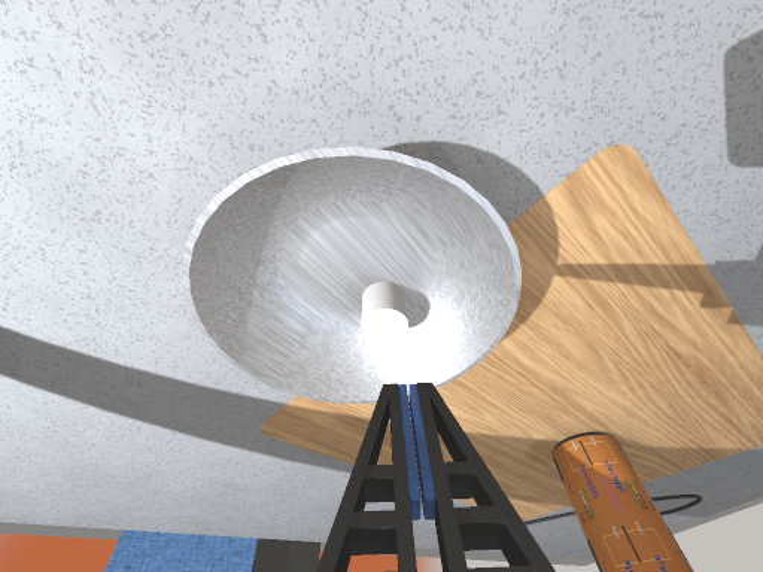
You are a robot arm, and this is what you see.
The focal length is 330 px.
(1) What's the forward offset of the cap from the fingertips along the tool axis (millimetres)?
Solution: about 91 mm
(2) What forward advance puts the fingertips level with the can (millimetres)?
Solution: about 115 mm
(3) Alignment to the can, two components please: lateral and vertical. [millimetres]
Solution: 194 mm to the right and 222 mm down
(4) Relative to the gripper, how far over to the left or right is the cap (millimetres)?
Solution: 4 mm to the left
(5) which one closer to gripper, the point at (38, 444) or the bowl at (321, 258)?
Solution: the bowl
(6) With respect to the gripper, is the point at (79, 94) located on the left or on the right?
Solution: left
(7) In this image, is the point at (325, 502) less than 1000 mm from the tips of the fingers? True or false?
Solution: true
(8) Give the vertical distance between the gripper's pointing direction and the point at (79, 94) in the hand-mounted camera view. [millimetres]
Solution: 83 mm up
